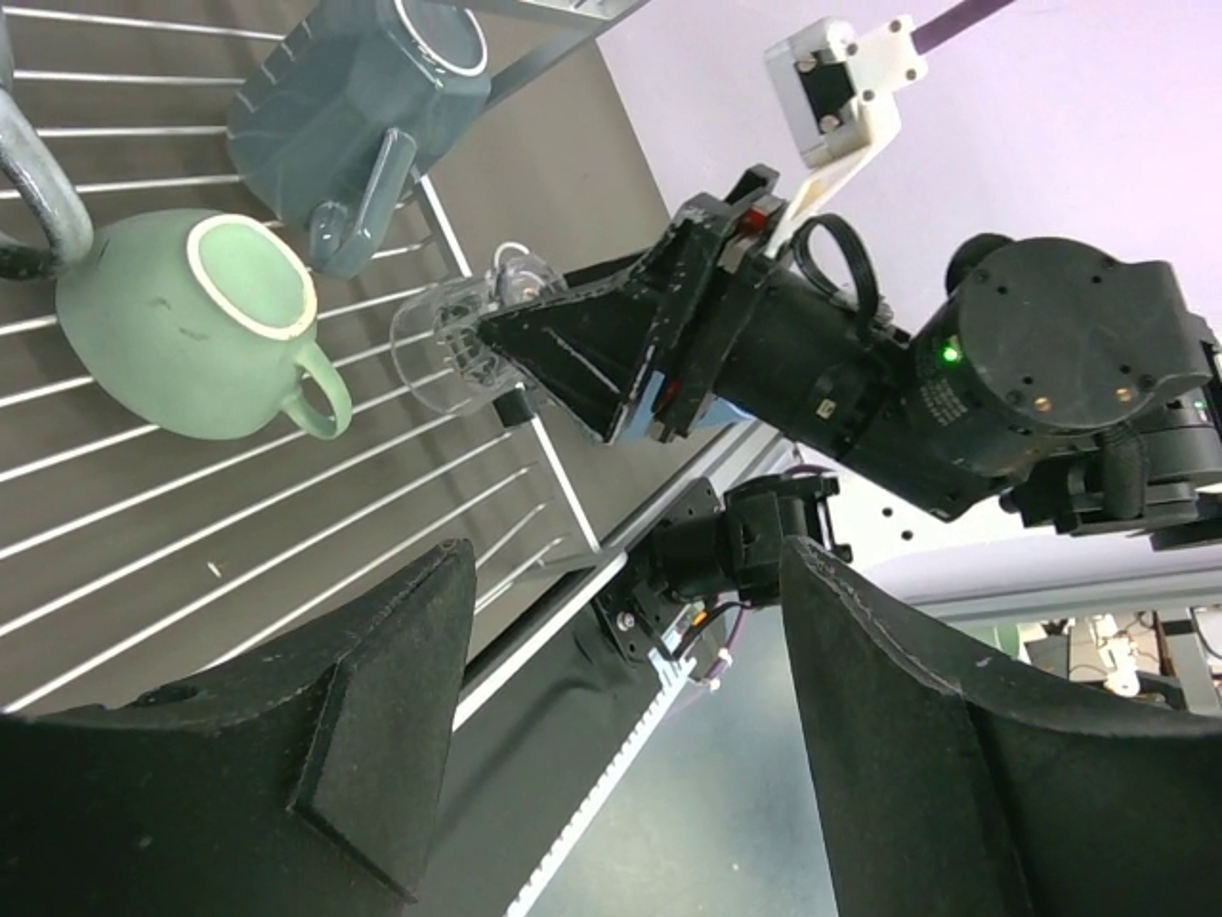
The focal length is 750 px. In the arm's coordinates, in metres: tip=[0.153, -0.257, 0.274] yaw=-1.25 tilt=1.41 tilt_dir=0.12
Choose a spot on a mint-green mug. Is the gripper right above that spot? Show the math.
Mint-green mug: at (188, 306)
Where the gripper would land: (139, 680)
Offset right in the image ≈ -0.048 m (measured in the arm's xy plane; from this camera angle, the point appears right of the landing spot)
Offset up in the image ≈ 0.111 m
Image right, in the arm's axes = (cos(yaw), sin(yaw)) = (cos(-1.25), sin(-1.25)) = (0.315, -0.949)
Image up, in the arm's axes = (-sin(yaw), cos(yaw)) = (0.949, 0.315)
Move = offset right · image right + offset up · image up = -0.048 · (0.315, -0.949) + 0.111 · (0.949, 0.315) = (0.090, 0.081) m
Goal = tip + move = (0.153, -0.257) + (0.090, 0.081) = (0.243, -0.176) m
Length of the move = √(0.090² + 0.081²) = 0.121 m
Lined up (within 0.02 m)? 0.121 ≥ 0.02, so no
